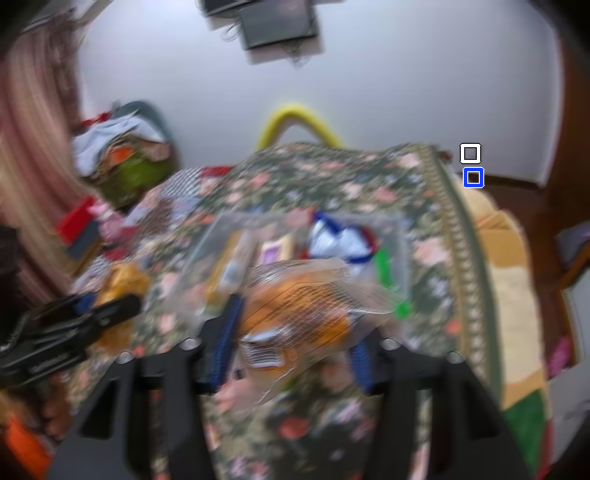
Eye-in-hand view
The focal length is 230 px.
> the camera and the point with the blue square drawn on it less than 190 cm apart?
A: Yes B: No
A
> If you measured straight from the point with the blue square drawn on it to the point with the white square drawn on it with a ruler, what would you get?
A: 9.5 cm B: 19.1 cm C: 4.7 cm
B
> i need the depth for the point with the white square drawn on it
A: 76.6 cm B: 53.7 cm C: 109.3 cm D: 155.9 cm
C
